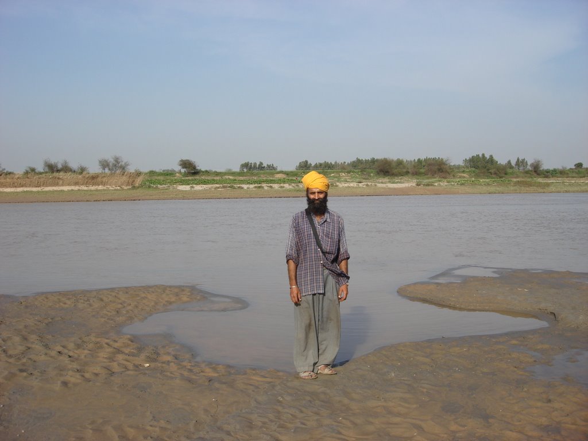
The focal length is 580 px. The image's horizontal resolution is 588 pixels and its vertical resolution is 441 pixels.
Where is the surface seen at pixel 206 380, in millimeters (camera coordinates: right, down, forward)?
(-740, 1352, 4902)

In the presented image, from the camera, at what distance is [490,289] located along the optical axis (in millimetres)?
8641

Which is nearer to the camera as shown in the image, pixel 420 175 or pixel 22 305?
pixel 22 305

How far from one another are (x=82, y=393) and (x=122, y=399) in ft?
1.21

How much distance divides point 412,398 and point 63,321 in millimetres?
4430

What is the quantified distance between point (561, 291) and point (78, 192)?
133 ft

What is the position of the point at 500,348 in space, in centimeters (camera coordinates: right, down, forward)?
(203, 127, 571)

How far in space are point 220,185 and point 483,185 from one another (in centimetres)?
2338

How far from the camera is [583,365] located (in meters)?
5.20

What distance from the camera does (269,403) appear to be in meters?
4.38

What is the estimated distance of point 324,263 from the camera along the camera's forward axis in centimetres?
498

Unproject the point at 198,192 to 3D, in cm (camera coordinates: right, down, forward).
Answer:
(-737, -220, 4494)

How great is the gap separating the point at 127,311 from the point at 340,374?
12.0 feet

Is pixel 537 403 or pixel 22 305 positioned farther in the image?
pixel 22 305

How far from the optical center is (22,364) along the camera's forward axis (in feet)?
17.0

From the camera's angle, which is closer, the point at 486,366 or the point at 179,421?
the point at 179,421

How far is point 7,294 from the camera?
8.70m

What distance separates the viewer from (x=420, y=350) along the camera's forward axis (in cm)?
572

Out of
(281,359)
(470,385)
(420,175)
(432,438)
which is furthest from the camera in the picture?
(420,175)

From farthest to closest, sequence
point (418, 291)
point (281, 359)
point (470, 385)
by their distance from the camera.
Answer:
point (418, 291) > point (281, 359) > point (470, 385)

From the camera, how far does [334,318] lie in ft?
16.6

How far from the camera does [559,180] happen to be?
64.8 metres

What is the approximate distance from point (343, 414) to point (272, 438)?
0.63 m
